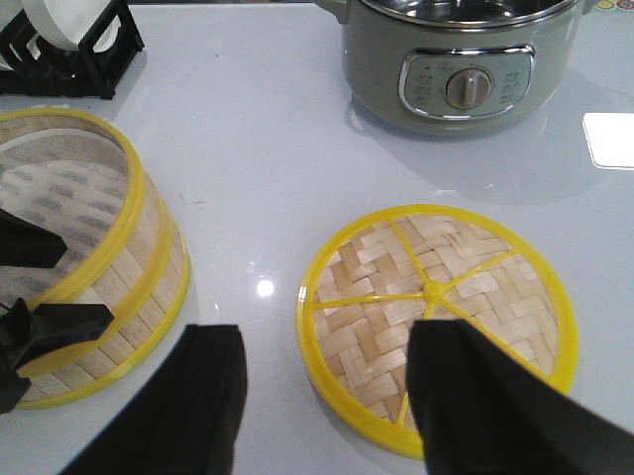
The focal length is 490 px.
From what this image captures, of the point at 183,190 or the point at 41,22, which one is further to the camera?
the point at 41,22

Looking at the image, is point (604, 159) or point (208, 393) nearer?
point (208, 393)

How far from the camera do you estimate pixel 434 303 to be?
376 millimetres

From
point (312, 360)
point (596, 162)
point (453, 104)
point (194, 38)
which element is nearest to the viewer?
point (312, 360)

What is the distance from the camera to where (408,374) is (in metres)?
0.108

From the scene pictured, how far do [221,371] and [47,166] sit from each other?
40.8cm

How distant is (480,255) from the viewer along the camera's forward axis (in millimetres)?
409

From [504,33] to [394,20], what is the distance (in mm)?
95

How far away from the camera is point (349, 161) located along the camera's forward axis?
20.90 inches

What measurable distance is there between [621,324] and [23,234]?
445 millimetres

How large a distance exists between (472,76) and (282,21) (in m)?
0.366

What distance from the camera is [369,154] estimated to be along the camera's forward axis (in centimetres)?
53.6

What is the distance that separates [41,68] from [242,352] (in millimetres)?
669

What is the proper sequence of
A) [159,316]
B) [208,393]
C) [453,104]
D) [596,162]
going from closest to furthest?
[208,393]
[159,316]
[453,104]
[596,162]

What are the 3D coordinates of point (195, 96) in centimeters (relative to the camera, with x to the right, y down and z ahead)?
(-15.0, -16.5, 62.2)

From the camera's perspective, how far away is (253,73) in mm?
641

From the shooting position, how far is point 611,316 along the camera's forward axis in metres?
0.402

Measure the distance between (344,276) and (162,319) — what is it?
0.514 feet

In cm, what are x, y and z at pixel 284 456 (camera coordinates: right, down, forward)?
(-2.1, 16.7, 35.5)

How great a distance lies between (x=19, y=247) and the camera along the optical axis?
0.302m

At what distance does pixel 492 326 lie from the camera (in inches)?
14.47

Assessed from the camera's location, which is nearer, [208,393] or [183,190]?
[208,393]

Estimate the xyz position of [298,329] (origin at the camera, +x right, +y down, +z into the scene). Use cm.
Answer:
(-1.2, 8.4, 39.6)
